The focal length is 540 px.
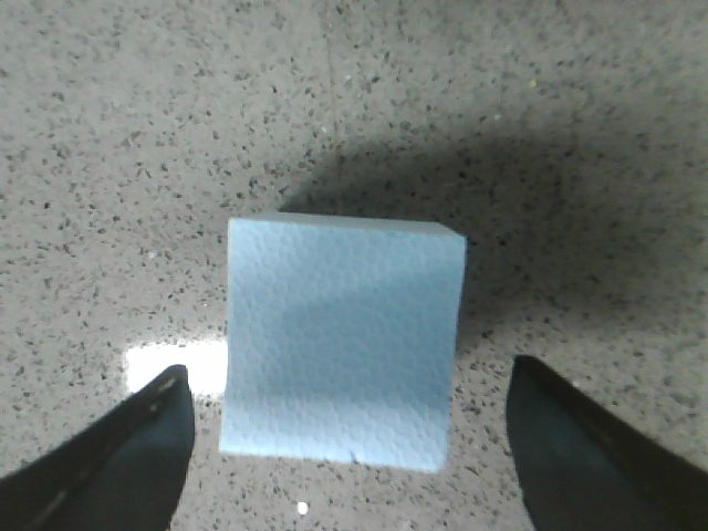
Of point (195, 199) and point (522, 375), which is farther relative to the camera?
point (195, 199)

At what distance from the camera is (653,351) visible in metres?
0.195

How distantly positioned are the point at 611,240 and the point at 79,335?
7.77 inches

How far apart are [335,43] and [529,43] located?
67mm

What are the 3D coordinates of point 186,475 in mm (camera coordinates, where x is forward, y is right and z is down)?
(105, -31, 43)

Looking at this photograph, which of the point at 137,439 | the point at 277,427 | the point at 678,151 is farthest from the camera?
the point at 678,151

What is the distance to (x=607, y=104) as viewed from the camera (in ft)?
0.619

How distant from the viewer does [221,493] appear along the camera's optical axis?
21.0 cm

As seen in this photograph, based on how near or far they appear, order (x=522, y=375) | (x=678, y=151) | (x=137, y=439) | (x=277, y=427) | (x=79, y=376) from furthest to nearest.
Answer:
(x=79, y=376)
(x=678, y=151)
(x=277, y=427)
(x=522, y=375)
(x=137, y=439)

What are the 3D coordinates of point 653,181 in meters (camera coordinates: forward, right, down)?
(0.190, 0.105, -0.024)

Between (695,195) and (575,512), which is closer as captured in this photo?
(575,512)

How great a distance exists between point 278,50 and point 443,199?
0.259ft

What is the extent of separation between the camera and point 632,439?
0.082 meters

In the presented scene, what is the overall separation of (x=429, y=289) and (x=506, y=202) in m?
0.070

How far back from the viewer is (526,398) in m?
0.105

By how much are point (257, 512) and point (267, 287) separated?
115 mm

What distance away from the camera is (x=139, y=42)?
196 mm

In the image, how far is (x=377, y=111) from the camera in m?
0.193

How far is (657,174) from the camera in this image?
189 mm

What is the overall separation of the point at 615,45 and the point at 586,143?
3.4cm

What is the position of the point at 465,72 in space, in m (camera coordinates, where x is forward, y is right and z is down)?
(0.191, 0.040, -0.063)

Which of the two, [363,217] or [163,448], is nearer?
[163,448]

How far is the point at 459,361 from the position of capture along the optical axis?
20.0 centimetres
